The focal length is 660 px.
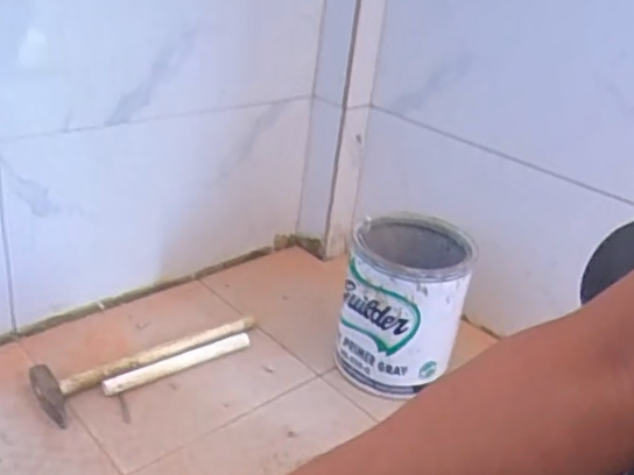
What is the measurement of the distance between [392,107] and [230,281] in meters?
0.402

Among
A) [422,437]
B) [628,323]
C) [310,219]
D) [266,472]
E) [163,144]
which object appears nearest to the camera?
[628,323]

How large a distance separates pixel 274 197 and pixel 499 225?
0.397 m

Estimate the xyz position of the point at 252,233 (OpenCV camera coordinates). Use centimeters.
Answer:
(-11.7, -0.7, 119.5)

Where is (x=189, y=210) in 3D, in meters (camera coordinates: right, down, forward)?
(-0.207, -0.044, 1.074)

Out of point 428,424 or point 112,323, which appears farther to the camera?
point 112,323

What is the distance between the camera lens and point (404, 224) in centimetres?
96.2

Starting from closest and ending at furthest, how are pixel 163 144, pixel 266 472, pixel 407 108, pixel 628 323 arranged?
pixel 628 323 → pixel 266 472 → pixel 163 144 → pixel 407 108

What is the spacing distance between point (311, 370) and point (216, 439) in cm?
19.0

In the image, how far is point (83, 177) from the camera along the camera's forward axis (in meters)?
0.921

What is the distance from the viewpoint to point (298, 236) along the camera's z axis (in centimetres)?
126.4

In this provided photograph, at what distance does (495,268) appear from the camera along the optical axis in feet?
3.456

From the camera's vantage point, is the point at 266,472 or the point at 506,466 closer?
the point at 506,466

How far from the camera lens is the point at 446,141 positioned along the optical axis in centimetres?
107.2

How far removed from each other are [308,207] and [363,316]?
405 millimetres

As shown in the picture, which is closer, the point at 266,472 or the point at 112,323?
the point at 266,472

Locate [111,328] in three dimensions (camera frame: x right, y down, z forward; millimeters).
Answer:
(-306, 136, 983)

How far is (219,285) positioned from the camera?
1131mm

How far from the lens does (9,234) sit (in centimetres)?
89.7

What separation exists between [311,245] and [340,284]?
0.140 meters

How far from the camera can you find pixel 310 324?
3.586 ft

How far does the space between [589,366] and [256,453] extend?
52.1 cm

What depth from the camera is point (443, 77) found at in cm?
104.4
